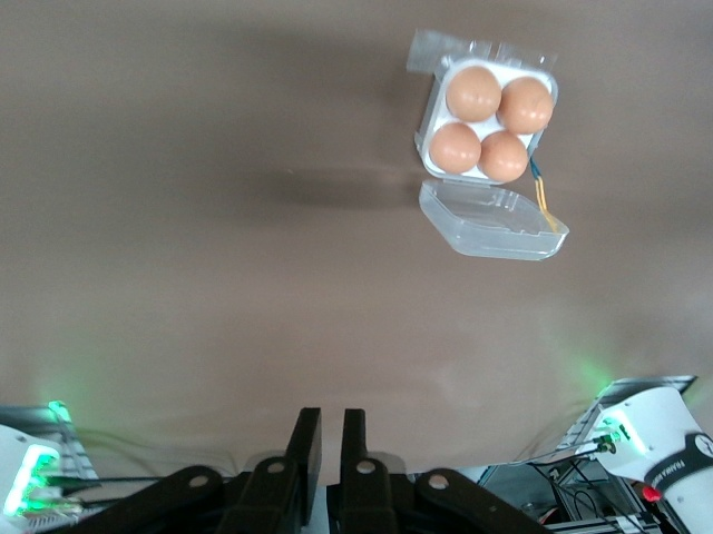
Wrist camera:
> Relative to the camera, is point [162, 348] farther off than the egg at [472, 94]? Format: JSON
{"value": true}
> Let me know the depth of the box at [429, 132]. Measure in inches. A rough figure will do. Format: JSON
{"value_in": 14}
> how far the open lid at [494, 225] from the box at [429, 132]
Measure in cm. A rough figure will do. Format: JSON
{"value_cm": 11}
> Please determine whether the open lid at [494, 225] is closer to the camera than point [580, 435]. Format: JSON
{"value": true}
